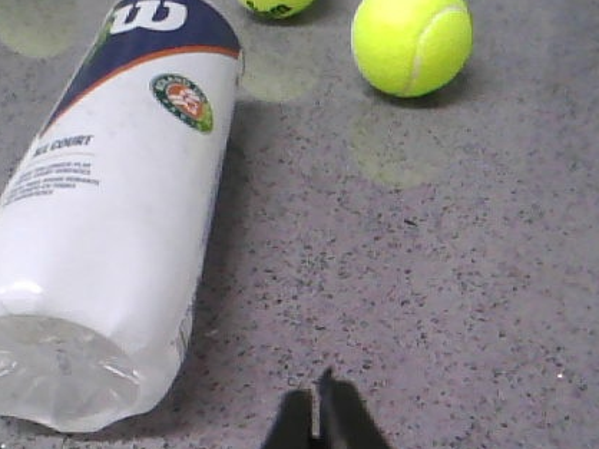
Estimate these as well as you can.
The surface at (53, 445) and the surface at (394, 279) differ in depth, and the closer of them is the surface at (53, 445).
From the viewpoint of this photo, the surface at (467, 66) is 45 cm away.
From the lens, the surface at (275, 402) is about 25 cm away.
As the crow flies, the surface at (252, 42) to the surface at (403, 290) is 25 cm.
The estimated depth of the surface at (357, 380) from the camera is 26 cm.
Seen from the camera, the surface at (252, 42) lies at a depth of 47 cm.
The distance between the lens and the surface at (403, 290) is 29 cm.
